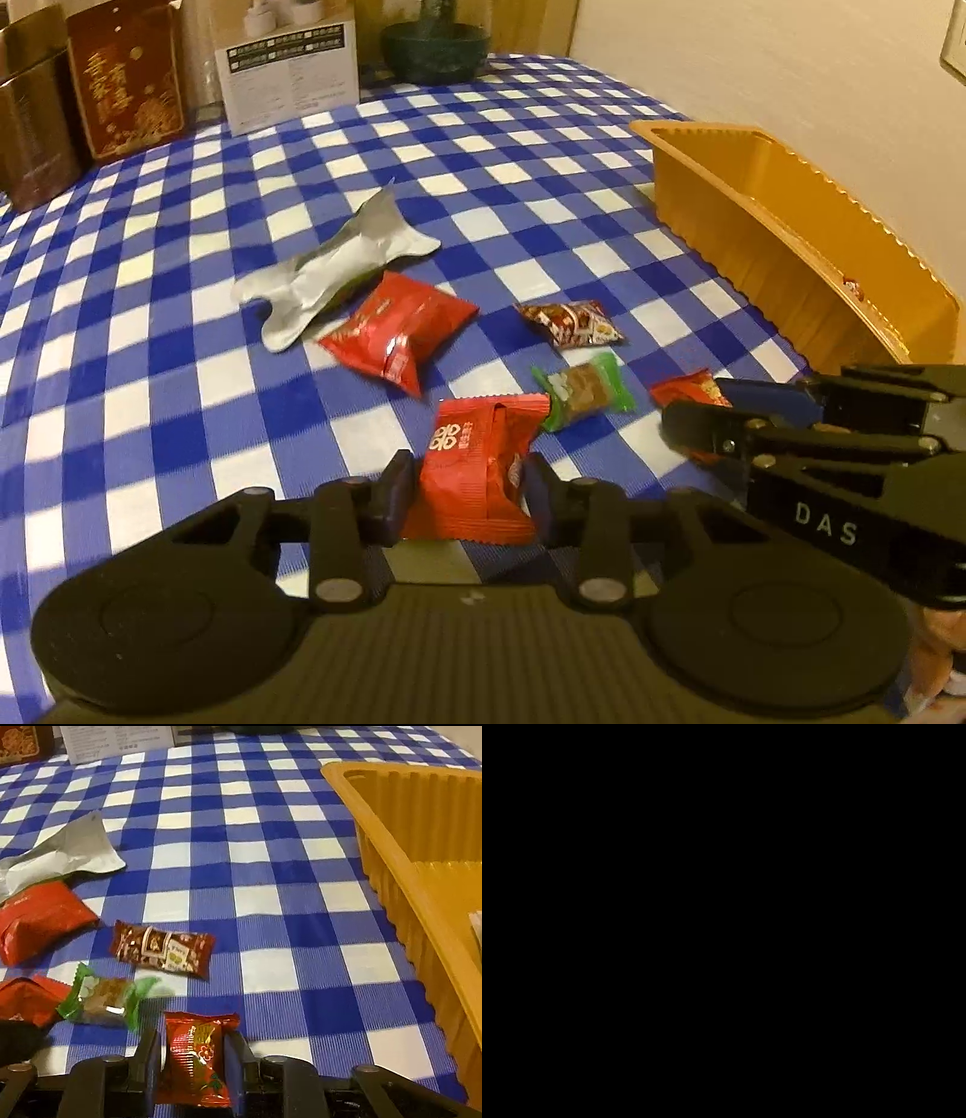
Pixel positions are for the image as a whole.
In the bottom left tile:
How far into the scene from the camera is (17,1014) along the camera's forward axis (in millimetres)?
172

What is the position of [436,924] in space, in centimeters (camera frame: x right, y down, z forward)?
(7.2, 0.0, 14.2)

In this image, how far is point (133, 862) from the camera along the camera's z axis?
289mm

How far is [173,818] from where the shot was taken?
334 millimetres

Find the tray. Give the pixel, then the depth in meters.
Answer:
[418,833], 0.271 meters

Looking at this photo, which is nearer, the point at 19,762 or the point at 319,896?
the point at 319,896

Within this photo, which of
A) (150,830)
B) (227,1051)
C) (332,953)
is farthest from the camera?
(150,830)

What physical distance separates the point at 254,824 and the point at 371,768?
0.107 meters

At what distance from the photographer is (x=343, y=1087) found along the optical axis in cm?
8.5

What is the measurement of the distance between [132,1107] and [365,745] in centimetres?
49.9

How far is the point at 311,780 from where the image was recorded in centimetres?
39.0

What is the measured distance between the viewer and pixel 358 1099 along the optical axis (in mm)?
80

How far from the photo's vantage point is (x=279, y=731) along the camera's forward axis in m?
0.490

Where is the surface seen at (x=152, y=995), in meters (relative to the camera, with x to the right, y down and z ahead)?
(-0.043, 0.036, 0.200)

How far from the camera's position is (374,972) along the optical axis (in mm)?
210

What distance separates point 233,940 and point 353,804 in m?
0.098

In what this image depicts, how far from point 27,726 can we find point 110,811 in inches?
9.20

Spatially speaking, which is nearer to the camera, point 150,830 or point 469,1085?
point 469,1085
